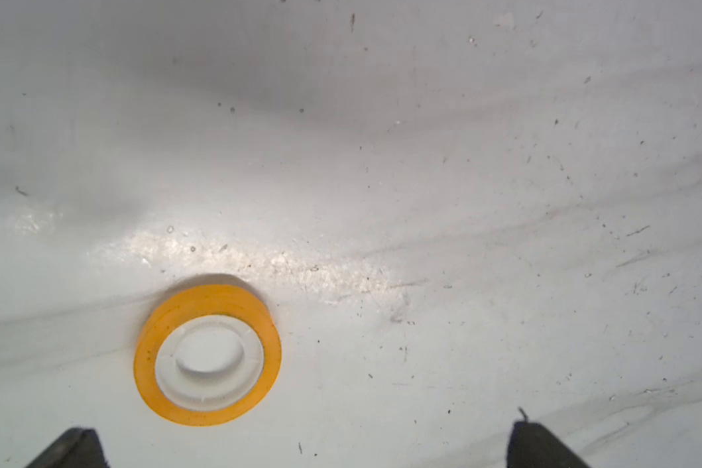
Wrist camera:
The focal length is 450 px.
Fingertips to the yellow strip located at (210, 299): how far in centimeters?
~7.2 centimeters
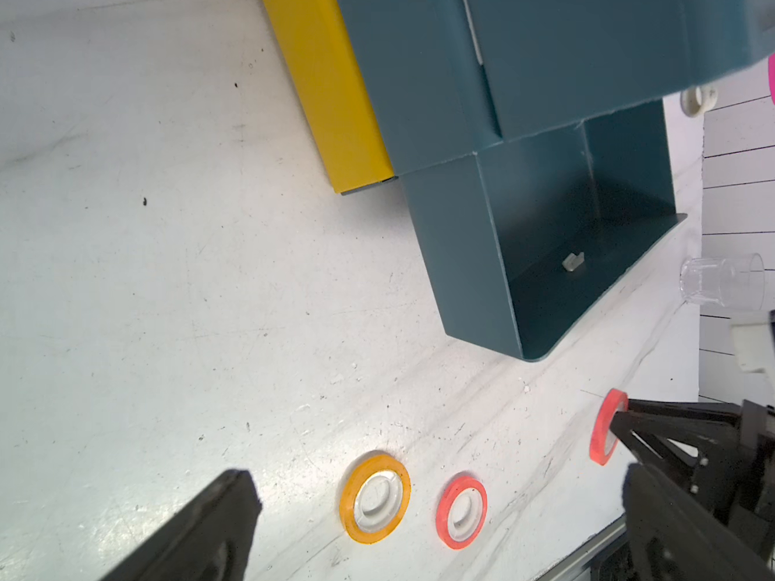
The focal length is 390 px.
Fingertips to the yellow strip located at (309, 38): how far in centimeters?
~20.4 centimeters
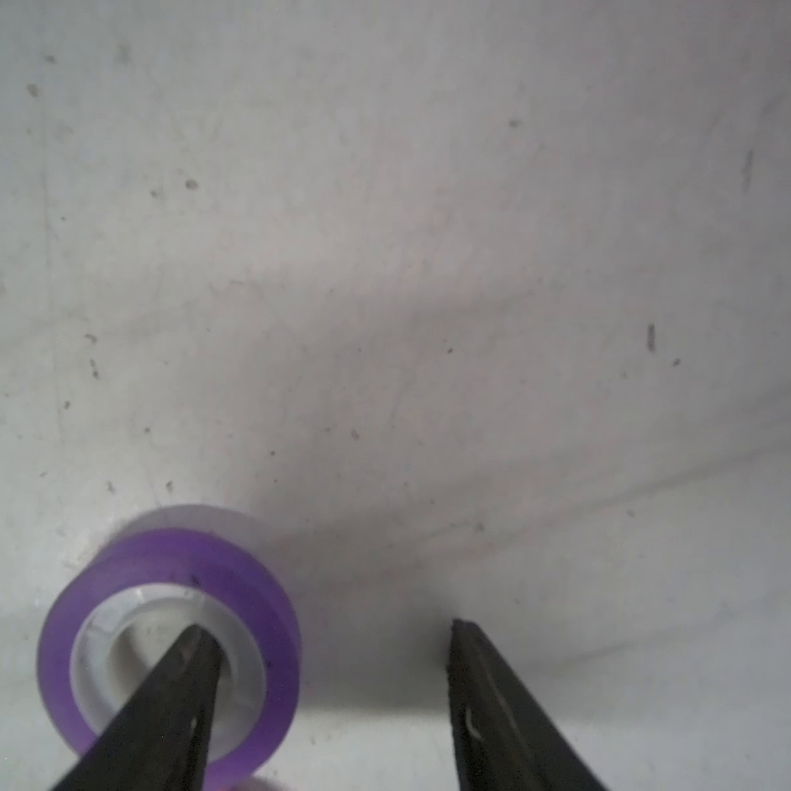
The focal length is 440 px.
Fingertips to the purple tape roll: how far in centimeters?
~4.0 centimeters
